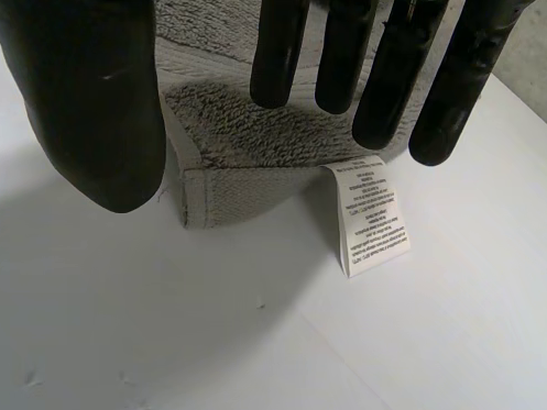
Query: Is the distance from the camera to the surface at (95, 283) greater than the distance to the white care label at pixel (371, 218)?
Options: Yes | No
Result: No
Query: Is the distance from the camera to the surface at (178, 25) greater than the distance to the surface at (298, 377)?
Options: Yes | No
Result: Yes
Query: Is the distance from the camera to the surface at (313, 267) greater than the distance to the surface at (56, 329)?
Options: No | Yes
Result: Yes
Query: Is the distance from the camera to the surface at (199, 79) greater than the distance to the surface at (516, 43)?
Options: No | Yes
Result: No
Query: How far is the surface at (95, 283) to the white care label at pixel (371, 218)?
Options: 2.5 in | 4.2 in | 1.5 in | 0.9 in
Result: 4.2 in
